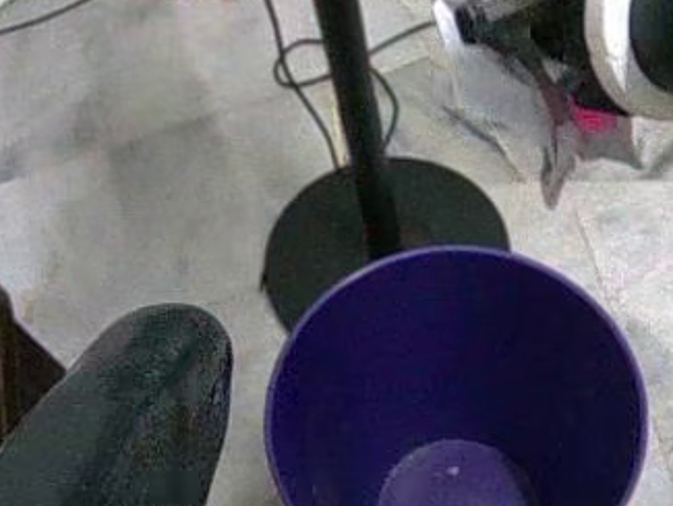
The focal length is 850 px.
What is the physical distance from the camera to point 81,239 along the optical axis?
1045mm

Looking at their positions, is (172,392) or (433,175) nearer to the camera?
(172,392)

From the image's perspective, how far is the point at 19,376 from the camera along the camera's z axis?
0.54m

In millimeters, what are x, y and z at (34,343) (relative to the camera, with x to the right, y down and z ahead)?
(-203, 62, 596)

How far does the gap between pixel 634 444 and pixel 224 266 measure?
56.5cm

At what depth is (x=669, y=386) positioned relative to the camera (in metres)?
0.86

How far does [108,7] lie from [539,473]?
89.5 cm

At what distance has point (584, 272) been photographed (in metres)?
0.94

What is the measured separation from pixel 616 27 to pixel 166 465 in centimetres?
21.2

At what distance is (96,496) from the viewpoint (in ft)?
0.22

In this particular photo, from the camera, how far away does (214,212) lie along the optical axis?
1047 millimetres

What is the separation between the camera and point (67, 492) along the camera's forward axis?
0.07 metres

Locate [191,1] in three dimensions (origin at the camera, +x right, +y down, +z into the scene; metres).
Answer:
(-0.202, -0.356, 1.253)

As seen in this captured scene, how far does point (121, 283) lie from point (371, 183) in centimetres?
33.6

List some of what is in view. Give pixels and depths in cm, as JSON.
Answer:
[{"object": "purple bin", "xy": [456, 417], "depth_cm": 82.1}]

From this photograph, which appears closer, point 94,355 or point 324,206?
point 94,355

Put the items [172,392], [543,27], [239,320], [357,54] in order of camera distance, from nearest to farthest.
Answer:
[172,392] → [543,27] → [357,54] → [239,320]

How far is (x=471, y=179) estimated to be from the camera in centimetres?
102.6
